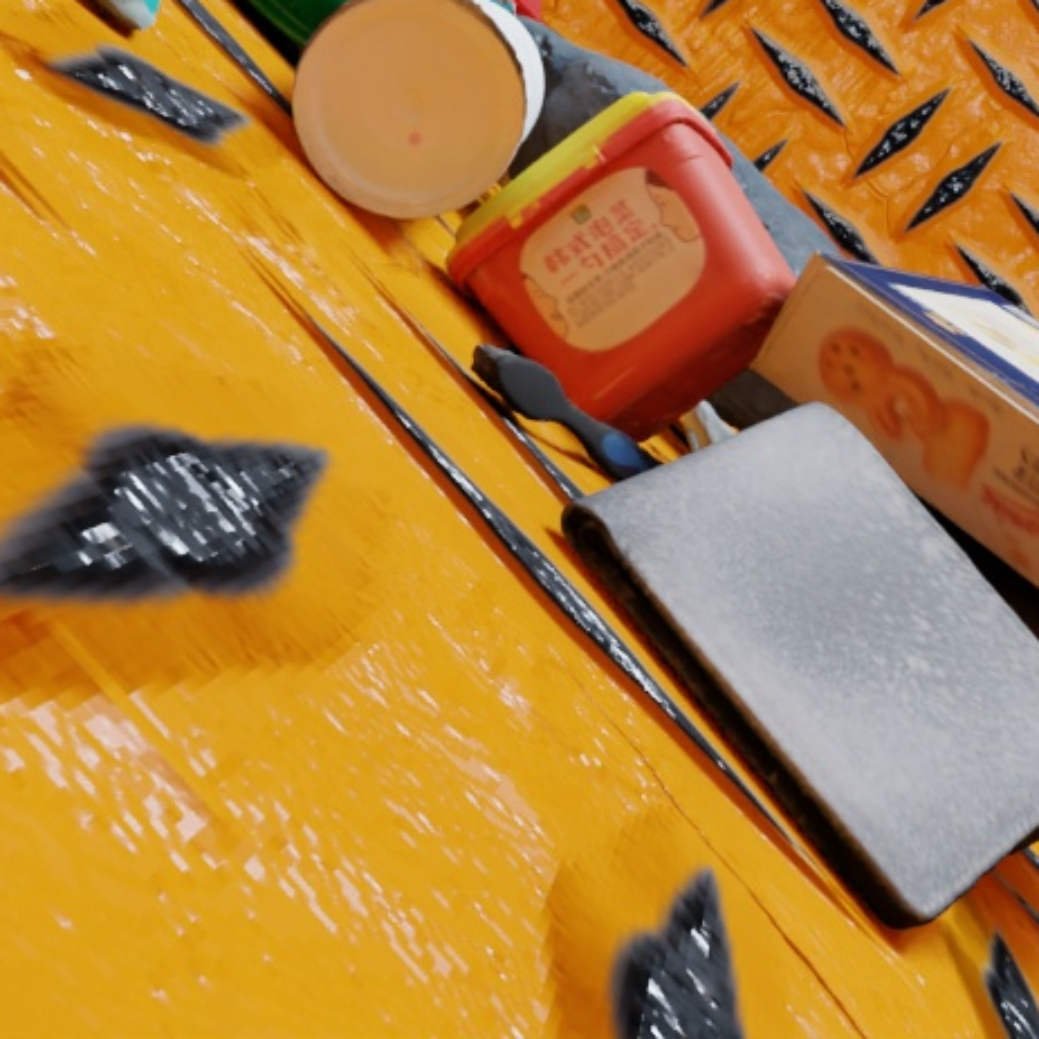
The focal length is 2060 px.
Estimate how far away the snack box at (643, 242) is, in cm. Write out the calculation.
Endpoints: (539, 157), (732, 381)
Physical span ≈ 9.2 cm
Span in pixels = √((732 − 539)² + (381 − 157)²) = 296 px
Distance from the camera = focal length × physical span / span in pixels = 2060 × 9.2 / 296 = 64.0 cm
